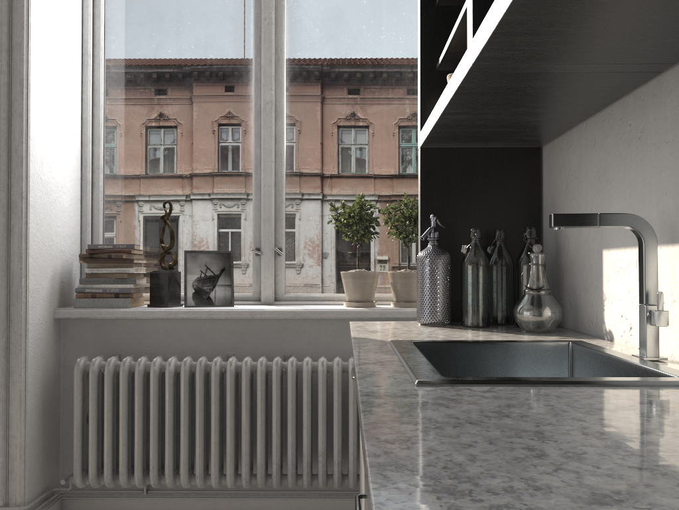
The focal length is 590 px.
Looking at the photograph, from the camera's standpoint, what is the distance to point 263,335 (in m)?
2.61

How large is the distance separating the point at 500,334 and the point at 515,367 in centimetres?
22

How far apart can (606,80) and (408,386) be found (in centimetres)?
82

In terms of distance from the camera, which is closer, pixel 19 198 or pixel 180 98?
pixel 19 198

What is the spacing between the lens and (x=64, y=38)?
8.69 feet

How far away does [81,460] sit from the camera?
244 cm

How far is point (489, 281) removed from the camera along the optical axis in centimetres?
178

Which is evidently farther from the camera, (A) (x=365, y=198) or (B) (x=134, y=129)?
(B) (x=134, y=129)

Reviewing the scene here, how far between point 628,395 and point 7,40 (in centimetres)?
253

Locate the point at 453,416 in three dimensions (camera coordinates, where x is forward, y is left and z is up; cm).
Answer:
(71, -14, -19)

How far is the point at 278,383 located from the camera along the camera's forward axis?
2.42 metres

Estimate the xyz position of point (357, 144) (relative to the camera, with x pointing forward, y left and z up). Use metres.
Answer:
(2.85, -0.09, 0.56)

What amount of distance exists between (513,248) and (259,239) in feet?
4.29

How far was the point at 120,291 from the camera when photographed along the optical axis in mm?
2583

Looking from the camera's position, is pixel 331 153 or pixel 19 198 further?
pixel 331 153

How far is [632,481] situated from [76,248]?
107 inches

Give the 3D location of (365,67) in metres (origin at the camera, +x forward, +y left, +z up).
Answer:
(2.86, -0.13, 0.94)

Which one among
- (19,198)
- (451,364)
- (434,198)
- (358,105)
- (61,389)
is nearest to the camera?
(451,364)

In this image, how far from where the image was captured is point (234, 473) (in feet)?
7.97

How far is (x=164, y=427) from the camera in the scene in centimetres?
252

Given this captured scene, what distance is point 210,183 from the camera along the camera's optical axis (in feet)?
9.37

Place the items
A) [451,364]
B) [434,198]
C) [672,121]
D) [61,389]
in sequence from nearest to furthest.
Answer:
[672,121], [451,364], [434,198], [61,389]

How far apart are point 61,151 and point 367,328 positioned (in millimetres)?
1715
